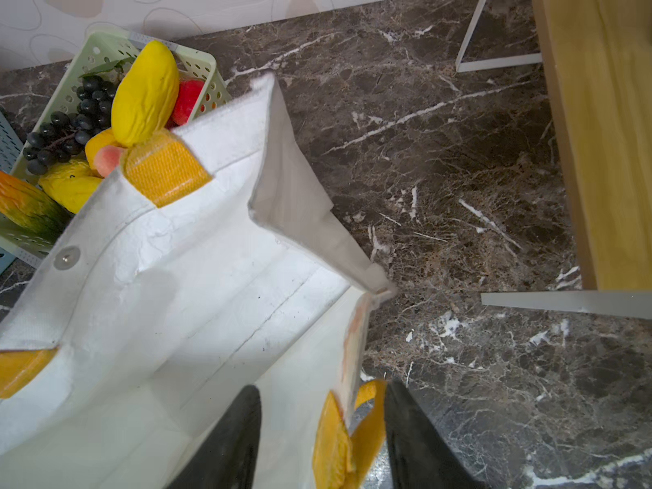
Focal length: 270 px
Is point (610, 18) farther from the camera than point (367, 214)? Reply YES or NO.
Answer: NO
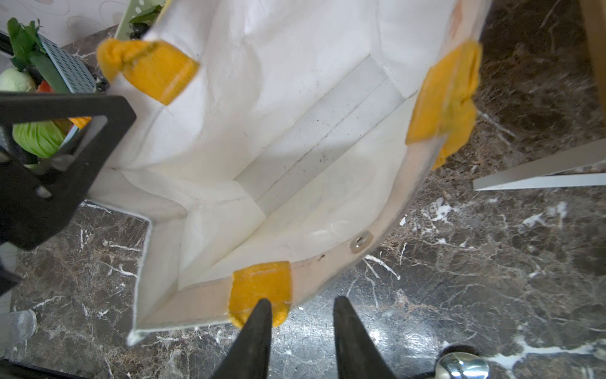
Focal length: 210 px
Is point (223, 103) farther from the camera than point (430, 310)? Reply YES or NO.
Answer: NO
